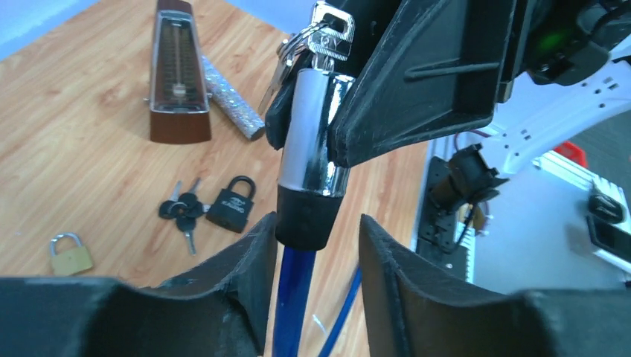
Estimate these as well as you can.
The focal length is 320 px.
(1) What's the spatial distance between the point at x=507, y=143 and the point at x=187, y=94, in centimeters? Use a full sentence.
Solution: distance from the point at x=507, y=143 to the point at x=187, y=94 is roughly 47.4 centimeters
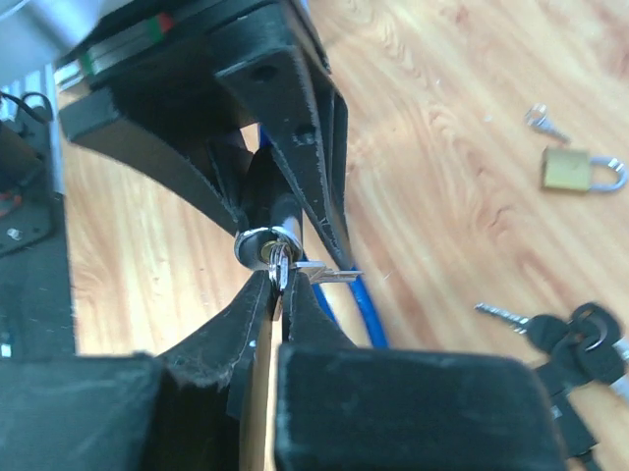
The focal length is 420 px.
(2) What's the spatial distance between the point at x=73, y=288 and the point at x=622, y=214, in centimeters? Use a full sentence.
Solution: distance from the point at x=73, y=288 to the point at x=622, y=214 is roughly 46.0 centimeters
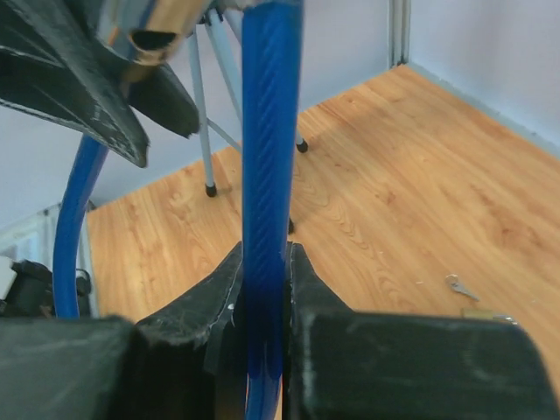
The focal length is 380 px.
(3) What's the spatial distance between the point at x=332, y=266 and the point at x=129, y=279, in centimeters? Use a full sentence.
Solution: distance from the point at x=332, y=266 to the point at x=129, y=279 is roughly 31.1 centimeters
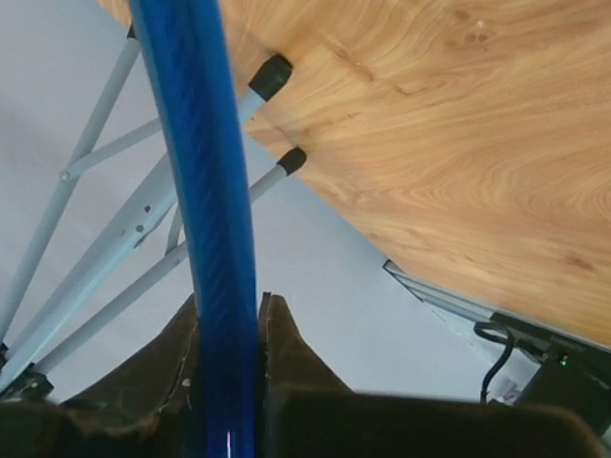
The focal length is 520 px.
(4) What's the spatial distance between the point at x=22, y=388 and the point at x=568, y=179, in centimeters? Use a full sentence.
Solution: distance from the point at x=22, y=388 to the point at x=568, y=179 is roughly 39.2 centimeters
